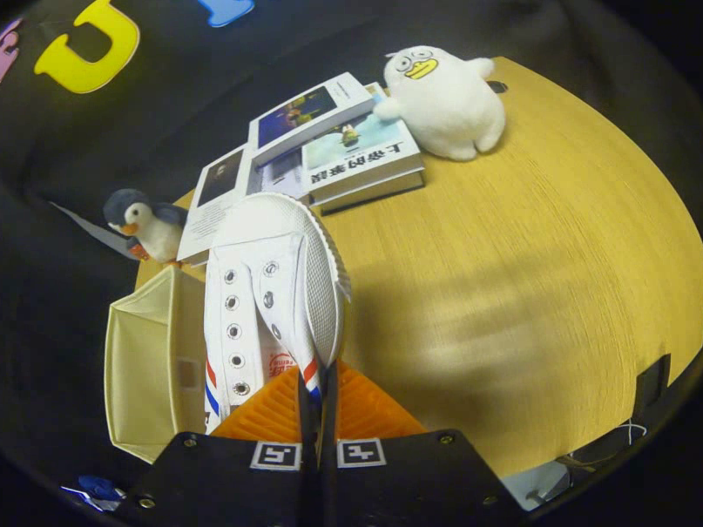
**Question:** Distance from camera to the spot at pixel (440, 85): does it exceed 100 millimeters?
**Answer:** Yep

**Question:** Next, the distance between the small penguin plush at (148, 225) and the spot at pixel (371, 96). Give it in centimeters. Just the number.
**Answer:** 50.2

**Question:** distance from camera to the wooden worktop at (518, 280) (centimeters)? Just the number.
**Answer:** 28.8

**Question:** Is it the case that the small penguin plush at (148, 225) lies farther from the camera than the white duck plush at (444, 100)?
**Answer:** Yep

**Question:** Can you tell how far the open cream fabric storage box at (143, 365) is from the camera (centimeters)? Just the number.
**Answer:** 32.3

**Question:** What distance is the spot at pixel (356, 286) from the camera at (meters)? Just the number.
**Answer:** 0.374

